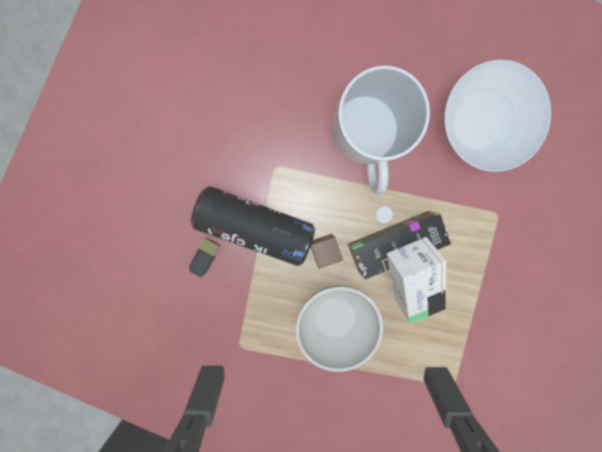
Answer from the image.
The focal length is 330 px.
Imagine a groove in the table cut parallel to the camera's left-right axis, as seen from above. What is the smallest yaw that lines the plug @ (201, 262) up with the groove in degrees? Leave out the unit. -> 60
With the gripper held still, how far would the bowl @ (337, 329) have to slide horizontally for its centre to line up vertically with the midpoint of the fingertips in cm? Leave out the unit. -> 9.8
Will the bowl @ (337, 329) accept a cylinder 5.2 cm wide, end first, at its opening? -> yes
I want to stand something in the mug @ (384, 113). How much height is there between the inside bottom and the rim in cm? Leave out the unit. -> 8.1
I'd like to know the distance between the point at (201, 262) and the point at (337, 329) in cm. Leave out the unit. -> 19.0
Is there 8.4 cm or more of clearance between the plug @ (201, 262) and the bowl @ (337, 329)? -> yes
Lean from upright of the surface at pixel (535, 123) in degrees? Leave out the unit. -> 32
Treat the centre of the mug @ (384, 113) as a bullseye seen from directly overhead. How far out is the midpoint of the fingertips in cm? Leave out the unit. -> 16.8
